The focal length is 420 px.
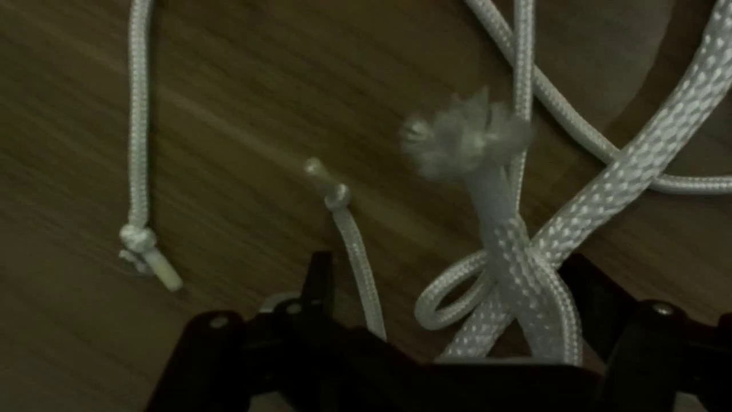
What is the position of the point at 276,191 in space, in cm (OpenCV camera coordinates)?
(-3.7, -0.6, 16.7)

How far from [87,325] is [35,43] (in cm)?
11.8

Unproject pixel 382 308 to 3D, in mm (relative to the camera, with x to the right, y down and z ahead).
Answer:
(6, 42, 176)

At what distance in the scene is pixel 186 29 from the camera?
15.5cm

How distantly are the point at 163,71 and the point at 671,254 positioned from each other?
207 mm

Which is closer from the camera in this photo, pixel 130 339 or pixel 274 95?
pixel 274 95

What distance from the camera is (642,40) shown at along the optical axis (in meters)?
0.146

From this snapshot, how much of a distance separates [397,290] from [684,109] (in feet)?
0.400

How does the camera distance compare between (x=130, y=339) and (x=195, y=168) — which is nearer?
(x=195, y=168)

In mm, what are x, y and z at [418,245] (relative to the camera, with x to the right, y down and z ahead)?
(20, 15, 168)

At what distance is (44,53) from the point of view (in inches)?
6.30

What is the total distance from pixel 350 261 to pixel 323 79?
0.072 m

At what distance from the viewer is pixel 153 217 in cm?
17.3

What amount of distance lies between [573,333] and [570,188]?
0.053m

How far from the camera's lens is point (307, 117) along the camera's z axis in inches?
6.27

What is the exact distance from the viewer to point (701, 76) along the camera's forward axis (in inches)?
5.64

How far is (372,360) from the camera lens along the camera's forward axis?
0.087m

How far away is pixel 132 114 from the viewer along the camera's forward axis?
0.160 metres

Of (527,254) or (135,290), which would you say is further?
(135,290)

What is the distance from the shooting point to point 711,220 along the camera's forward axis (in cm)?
15.8

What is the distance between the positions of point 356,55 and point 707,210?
14.4cm
